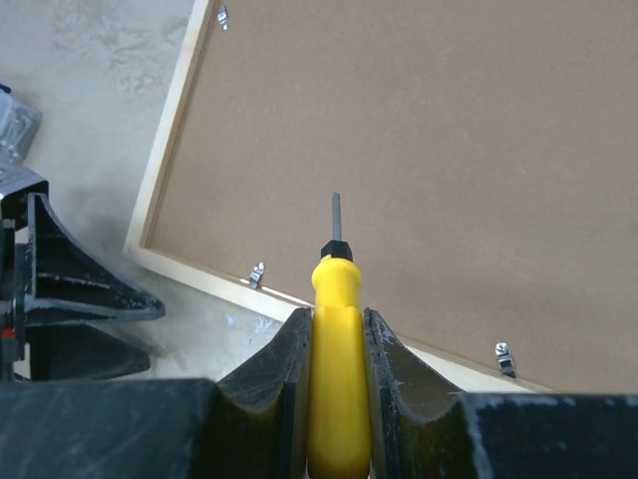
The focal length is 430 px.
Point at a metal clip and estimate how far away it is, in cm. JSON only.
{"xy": [503, 354], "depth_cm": 26.8}
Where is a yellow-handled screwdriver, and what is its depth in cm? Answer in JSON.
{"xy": [339, 413], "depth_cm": 10.1}
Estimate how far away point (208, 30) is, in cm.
36.0
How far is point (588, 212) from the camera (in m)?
0.255
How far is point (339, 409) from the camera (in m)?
0.102
